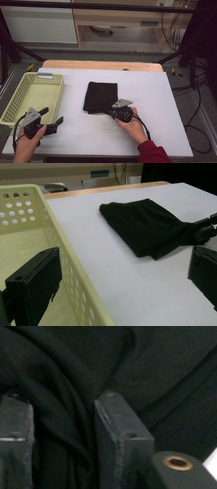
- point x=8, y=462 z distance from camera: 7.1 centimeters
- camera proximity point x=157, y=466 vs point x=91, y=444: point x=157, y=466
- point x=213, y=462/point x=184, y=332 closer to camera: point x=213, y=462
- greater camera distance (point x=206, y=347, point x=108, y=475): point x=206, y=347
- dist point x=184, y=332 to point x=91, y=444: 6.6 centimeters
